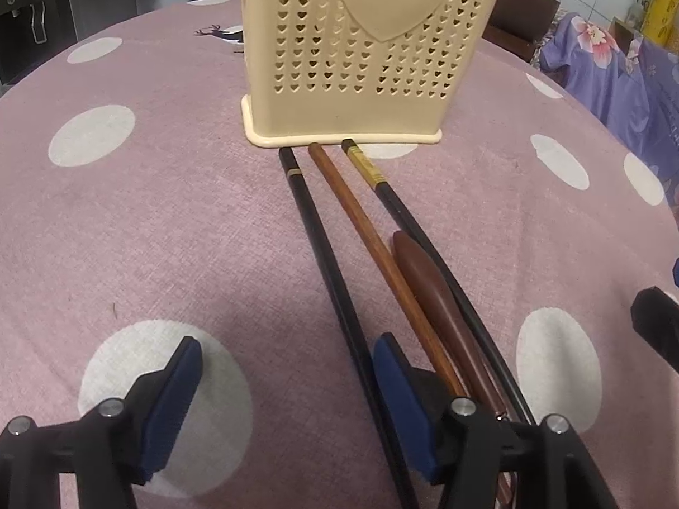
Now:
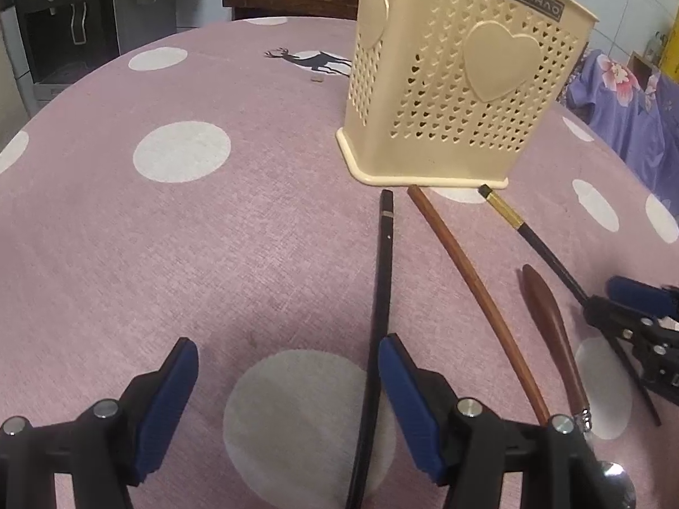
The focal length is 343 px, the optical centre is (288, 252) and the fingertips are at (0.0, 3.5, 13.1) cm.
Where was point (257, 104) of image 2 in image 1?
[173, 82]
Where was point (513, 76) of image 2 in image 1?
[413, 7]
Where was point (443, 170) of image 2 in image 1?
[352, 124]
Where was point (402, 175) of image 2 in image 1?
[302, 133]
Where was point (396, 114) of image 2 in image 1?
[275, 66]
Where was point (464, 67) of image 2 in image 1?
[344, 4]
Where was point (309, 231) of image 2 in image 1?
[188, 199]
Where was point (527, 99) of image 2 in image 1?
[442, 35]
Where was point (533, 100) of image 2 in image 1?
[451, 36]
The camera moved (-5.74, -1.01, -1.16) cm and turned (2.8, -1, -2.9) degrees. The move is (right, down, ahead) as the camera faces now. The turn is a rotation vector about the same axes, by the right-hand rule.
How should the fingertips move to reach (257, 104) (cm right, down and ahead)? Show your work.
Match in image 1: (173, 82)
Lens distortion: too large to triangulate
Estimated depth ~ 25.8 cm
Right of the camera ~ -2.5 cm
Down from the camera ~ -11.9 cm
From the fingertips = (right, down, depth) - fingertips = (-2.5, -11.9, 25.8) - (0.0, 3.5, 13.1) = (-2.5, -15.4, 12.7) cm
Between the fingers? no
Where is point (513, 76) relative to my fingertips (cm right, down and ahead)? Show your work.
Match in image 1: (413, 7)
Lens distortion: too large to triangulate
Estimated depth ~ 14.2 cm
Right of the camera ~ 12.6 cm
Down from the camera ~ -9.9 cm
From the fingertips = (right, down, depth) - fingertips = (12.6, -9.9, 14.2) - (0.0, 3.5, 13.1) = (12.6, -13.4, 1.1) cm
Between the fingers? no
